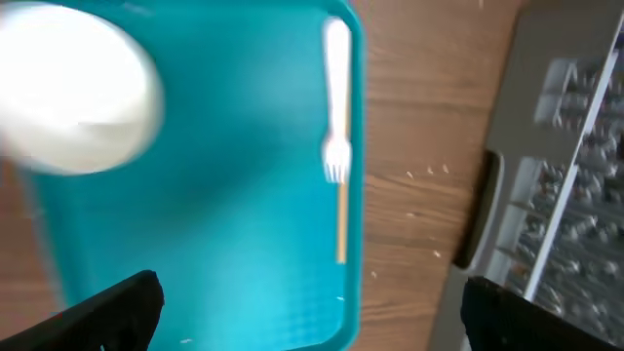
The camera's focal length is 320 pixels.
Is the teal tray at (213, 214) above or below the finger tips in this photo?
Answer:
Above
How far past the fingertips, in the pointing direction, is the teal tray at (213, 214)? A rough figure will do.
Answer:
0.20 m
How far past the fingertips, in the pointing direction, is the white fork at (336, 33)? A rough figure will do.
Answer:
0.25 m
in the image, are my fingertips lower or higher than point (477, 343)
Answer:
Higher
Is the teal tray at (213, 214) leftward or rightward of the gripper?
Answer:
Left
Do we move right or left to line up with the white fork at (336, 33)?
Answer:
Right
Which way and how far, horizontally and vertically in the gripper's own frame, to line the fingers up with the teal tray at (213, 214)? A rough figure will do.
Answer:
Left by 0.10 m, down by 0.11 m
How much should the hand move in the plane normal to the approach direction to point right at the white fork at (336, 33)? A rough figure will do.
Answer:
Right by 0.02 m, up by 0.06 m
